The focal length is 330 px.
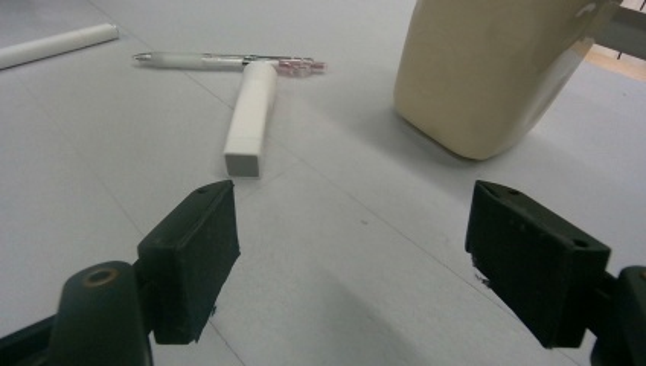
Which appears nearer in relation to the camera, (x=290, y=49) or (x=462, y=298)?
(x=462, y=298)

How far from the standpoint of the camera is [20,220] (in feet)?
0.518

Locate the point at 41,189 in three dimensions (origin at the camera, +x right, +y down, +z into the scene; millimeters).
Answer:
(-146, 4, 171)

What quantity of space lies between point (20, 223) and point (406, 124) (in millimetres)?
224

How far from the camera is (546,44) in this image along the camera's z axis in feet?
0.474

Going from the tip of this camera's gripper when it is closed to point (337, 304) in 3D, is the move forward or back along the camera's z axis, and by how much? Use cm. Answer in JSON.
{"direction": "forward", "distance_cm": 3.0}

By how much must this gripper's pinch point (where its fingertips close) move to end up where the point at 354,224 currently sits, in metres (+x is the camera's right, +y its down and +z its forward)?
(0.008, 0.015, 0.058)

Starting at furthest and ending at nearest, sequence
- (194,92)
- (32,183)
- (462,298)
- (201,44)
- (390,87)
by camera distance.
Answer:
(201,44)
(390,87)
(194,92)
(32,183)
(462,298)

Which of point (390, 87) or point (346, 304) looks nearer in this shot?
point (346, 304)

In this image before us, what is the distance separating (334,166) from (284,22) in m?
0.205

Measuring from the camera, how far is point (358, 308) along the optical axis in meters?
0.141

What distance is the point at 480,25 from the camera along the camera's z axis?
0.512 feet

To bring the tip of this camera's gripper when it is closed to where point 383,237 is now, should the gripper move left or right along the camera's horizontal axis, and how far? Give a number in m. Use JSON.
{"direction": "right", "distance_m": 0.022}

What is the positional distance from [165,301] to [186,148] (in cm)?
15.0

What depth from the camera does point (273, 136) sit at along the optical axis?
0.211 metres

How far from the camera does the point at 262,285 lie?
145 millimetres

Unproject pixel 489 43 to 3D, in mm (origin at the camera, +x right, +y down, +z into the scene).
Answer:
(80, -66, 157)

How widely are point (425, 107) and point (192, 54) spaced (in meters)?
0.185

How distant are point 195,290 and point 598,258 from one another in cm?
8.0

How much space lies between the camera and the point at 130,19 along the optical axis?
312mm

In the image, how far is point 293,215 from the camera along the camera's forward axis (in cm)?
17.1

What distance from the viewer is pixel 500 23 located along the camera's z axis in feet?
0.490

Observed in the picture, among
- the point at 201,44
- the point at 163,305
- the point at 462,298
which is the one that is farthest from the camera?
the point at 201,44

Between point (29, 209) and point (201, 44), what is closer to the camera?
point (29, 209)

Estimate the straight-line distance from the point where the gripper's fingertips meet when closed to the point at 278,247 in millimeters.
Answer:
60

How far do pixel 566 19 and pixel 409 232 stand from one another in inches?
4.50

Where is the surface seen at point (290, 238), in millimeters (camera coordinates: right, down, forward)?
(-16, 27, 162)
